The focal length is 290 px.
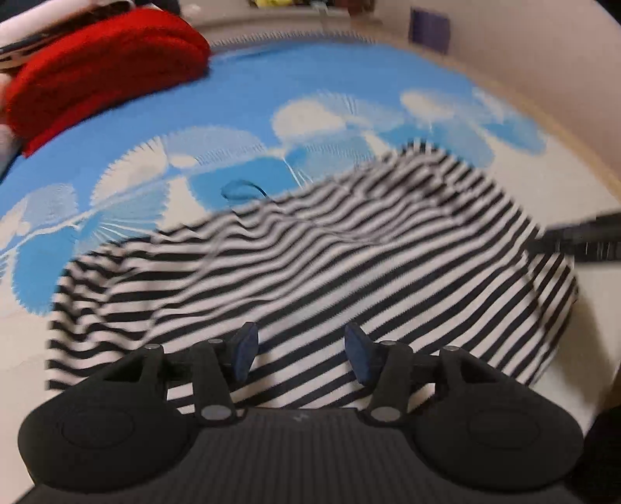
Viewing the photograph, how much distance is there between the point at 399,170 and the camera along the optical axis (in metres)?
0.279

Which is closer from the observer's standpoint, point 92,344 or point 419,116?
point 92,344

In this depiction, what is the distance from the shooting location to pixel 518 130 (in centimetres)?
51.1

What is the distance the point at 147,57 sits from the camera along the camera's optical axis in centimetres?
49.8

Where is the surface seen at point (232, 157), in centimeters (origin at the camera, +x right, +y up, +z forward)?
(-10.2, 14.6, 38.9)

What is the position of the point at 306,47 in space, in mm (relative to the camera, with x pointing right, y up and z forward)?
(10, 776, 846)

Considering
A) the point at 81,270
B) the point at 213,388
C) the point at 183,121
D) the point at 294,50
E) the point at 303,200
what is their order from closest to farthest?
the point at 213,388
the point at 81,270
the point at 303,200
the point at 183,121
the point at 294,50

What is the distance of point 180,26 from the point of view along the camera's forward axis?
0.512 metres

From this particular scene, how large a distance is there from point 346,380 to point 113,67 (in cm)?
78.3

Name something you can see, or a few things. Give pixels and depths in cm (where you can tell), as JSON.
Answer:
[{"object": "black-and-white striped shirt", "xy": [311, 264]}, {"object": "folded red cloth", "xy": [109, 66], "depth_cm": 45.4}, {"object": "blue-and-white patterned spread", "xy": [272, 89], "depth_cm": 55.8}]

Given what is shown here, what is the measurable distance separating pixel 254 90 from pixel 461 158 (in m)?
0.454

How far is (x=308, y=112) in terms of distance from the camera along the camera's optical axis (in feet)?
1.570

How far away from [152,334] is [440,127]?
0.559 metres

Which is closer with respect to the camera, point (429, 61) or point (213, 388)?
point (213, 388)

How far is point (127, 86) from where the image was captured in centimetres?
53.7

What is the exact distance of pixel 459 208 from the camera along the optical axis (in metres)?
0.250

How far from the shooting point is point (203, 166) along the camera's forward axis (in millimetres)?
377

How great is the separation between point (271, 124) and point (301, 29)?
103.5 centimetres
